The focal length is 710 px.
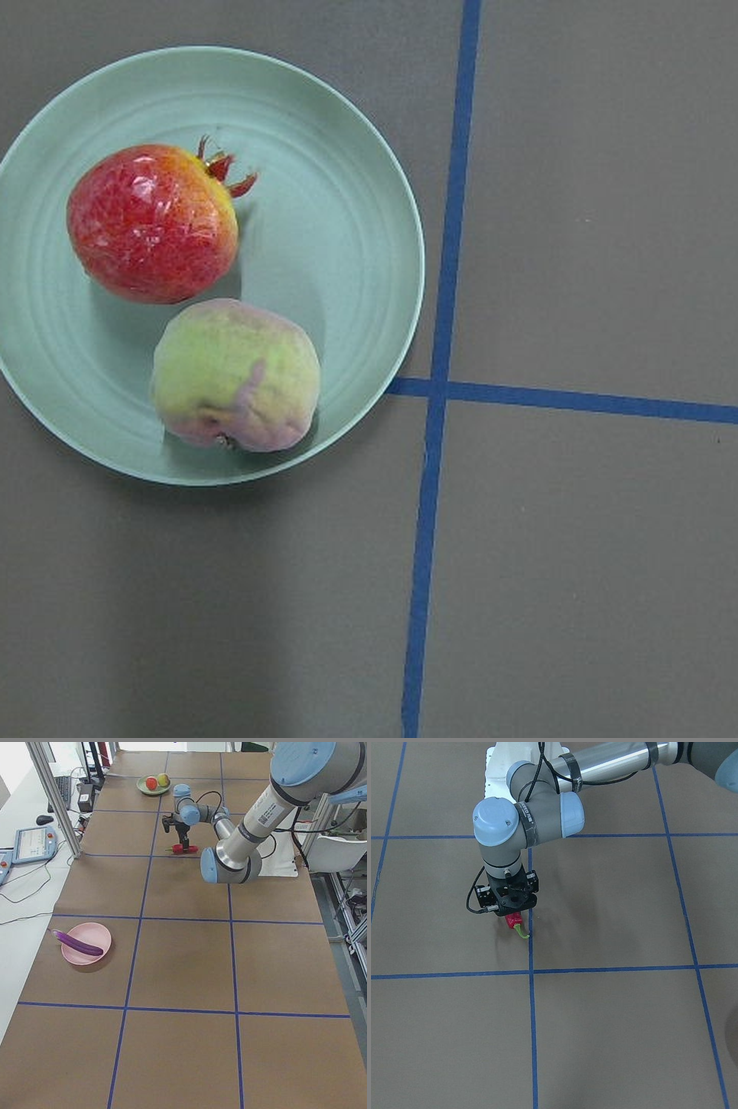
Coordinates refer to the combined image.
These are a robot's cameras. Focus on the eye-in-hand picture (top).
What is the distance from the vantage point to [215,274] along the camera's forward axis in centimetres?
35.2

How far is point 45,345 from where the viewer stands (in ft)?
1.24

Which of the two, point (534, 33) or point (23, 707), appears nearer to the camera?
point (23, 707)

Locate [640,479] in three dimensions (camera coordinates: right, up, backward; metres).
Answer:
(0.153, -0.063, -0.393)

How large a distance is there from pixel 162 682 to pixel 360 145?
306mm

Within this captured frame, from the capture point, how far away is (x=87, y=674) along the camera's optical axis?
0.38m

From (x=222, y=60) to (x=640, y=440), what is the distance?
0.31 metres

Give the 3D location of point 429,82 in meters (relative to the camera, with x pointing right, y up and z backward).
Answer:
(0.035, 0.165, -0.405)

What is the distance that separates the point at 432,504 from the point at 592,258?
167mm

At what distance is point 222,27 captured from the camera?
40.4 cm

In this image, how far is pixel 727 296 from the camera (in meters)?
0.40

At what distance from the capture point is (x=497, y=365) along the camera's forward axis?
1.299 feet

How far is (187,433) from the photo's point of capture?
13.02 inches

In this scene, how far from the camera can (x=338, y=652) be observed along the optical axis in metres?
0.38

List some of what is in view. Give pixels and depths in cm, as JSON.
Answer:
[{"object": "mint green plate", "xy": [356, 230], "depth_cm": 39.0}, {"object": "pomegranate", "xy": [150, 222], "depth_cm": 32.4}]

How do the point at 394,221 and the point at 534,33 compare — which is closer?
the point at 394,221

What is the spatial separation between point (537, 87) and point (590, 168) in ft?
0.18
